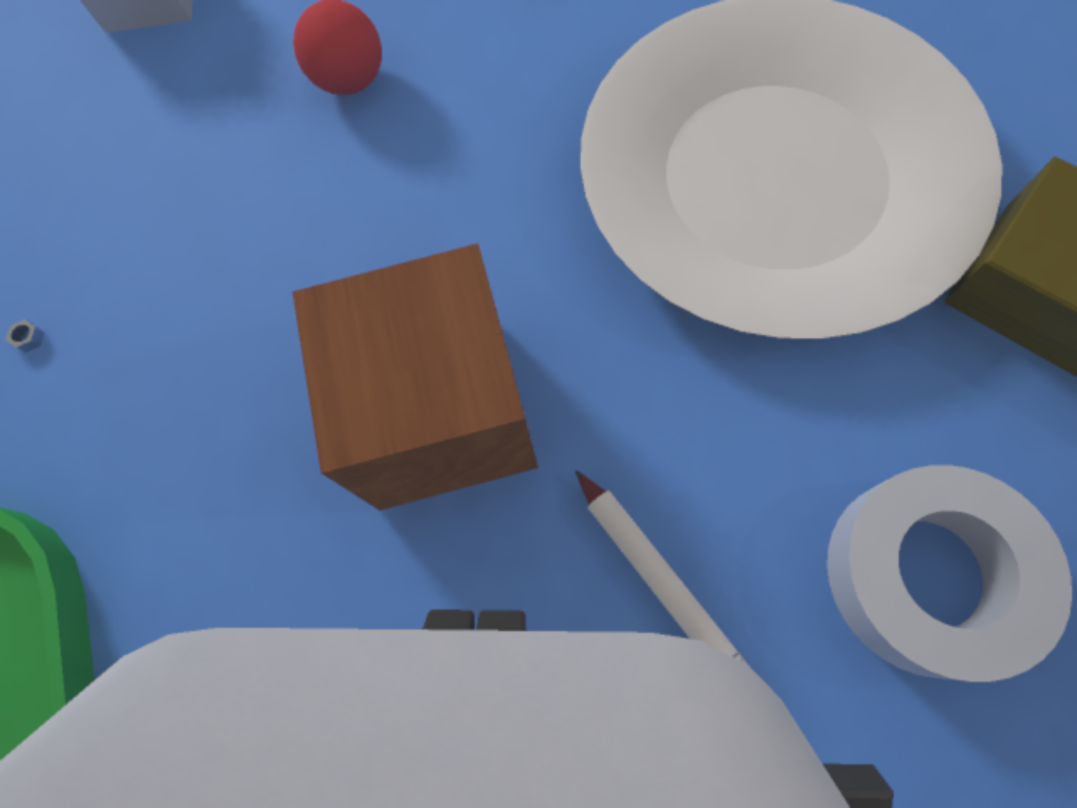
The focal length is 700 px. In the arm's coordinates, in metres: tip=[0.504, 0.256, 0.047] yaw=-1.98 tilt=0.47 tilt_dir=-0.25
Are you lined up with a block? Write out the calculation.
Block: at (411, 381)
Where the gripper would land: (515, 633)
Offset right in the picture ~ -0.024 m
Offset up in the picture ~ 0.062 m
Picture right, in the arm's axes = (cos(yaw), sin(yaw)) = (cos(-1.98), sin(-1.98)) = (-0.398, -0.917)
Picture up, in the arm's axes = (-sin(yaw), cos(yaw)) = (0.917, -0.398)
Move = offset right * picture right + offset up * picture up = -0.024 * (-0.398, -0.917) + 0.062 * (0.917, -0.398) = (0.066, -0.003) m
Target = tip + move = (0.504, 0.256) + (0.066, -0.003) = (0.570, 0.253) m
Distance to move = sqrt(0.066**2 + (-0.003)**2) = 0.066 m
Lined up (within 0.02 m)? 0.066 >= 0.02, so no
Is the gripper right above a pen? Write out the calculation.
Pen: at (653, 568)
Where the gripper would land: (515, 633)
Offset right in the picture ~ 0.042 m
Offset up in the picture ~ 0.019 m
Picture right, in the arm's axes = (cos(yaw), sin(yaw)) = (cos(-1.98), sin(-1.98)) = (-0.398, -0.917)
Picture up, in the arm's axes = (-sin(yaw), cos(yaw)) = (0.917, -0.398)
Move = offset right * picture right + offset up * picture up = 0.042 * (-0.398, -0.917) + 0.019 * (0.917, -0.398) = (0.001, -0.046) m
Target = tip + move = (0.504, 0.256) + (0.001, -0.046) = (0.505, 0.210) m
Distance to move = sqrt(0.001**2 + (-0.046)**2) = 0.046 m
Lined up (within 0.02 m)? 0.046 >= 0.02, so no
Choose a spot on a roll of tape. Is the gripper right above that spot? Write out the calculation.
Roll of tape: at (1002, 552)
Where the gripper would land: (515, 633)
Offset right in the picture ~ 0.139 m
Offset up in the picture ~ 0.023 m
Picture right, in the arm's axes = (cos(yaw), sin(yaw)) = (cos(-1.98), sin(-1.98)) = (-0.398, -0.917)
Picture up, in the arm's axes = (-sin(yaw), cos(yaw)) = (0.917, -0.398)
Move = offset right * picture right + offset up * picture up = 0.139 * (-0.398, -0.917) + 0.023 * (0.917, -0.398) = (-0.034, -0.137) m
Target = tip + move = (0.504, 0.256) + (-0.034, -0.137) = (0.470, 0.119) m
Distance to move = sqrt((-0.034)**2 + (-0.137)**2) = 0.141 m
Lined up (within 0.02 m)? 0.141 >= 0.02, so no
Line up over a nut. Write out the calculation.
Nut: at (21, 330)
Where the gripper would land: (515, 633)
Offset right in the picture ~ -0.184 m
Offset up in the picture ~ 0.103 m
Picture right, in the arm's axes = (cos(yaw), sin(yaw)) = (cos(-1.98), sin(-1.98)) = (-0.398, -0.917)
Picture up, in the arm's axes = (-sin(yaw), cos(yaw)) = (0.917, -0.398)
Move = offset right * picture right + offset up * picture up = -0.184 * (-0.398, -0.917) + 0.103 * (0.917, -0.398) = (0.168, 0.128) m
Target = tip + move = (0.504, 0.256) + (0.168, 0.128) = (0.672, 0.384) m
Distance to move = sqrt(0.168**2 + 0.128**2) = 0.211 m
Lined up before the move (within 0.02 m)? 0.211 >= 0.02, so no
